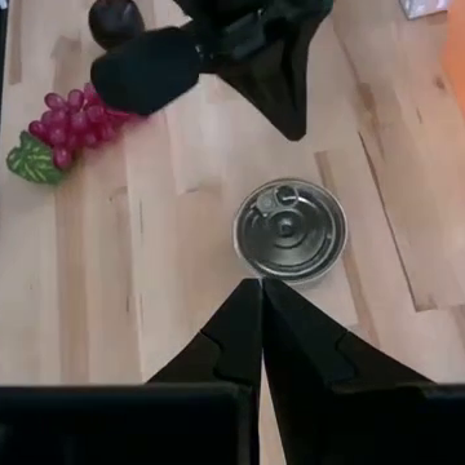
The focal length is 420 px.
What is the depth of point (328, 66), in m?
0.415
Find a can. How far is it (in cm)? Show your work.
Position in the image: (291, 221)
Endpoints: (235, 217), (345, 243)
Apparent span = √((345 - 235)² + (243 - 217)²) = 113 px
Actual span ≈ 8.6 cm
Distance from the camera = focal length × actual span / apparent span = 420 × 8.6 / 113 = 32.0 cm
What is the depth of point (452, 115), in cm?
37.4
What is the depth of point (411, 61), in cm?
40.0
